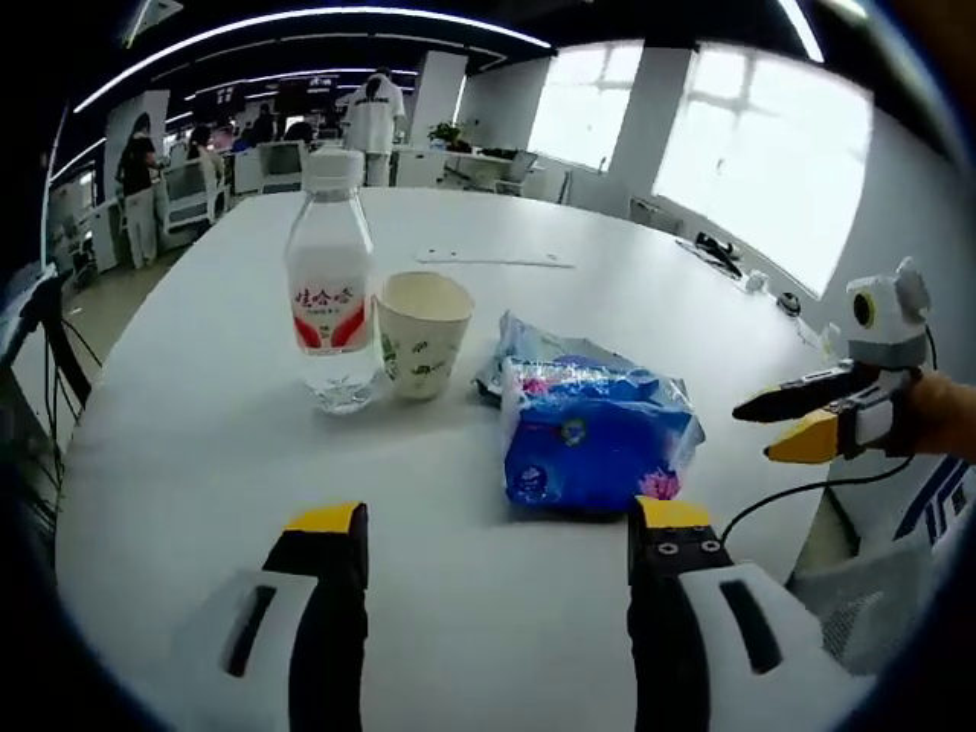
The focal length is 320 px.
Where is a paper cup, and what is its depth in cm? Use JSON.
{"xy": [432, 324], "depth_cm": 19.4}
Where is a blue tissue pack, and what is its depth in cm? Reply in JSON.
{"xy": [595, 435], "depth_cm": 20.6}
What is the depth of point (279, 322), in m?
0.278
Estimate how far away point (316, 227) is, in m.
0.137
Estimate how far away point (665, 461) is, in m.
0.200
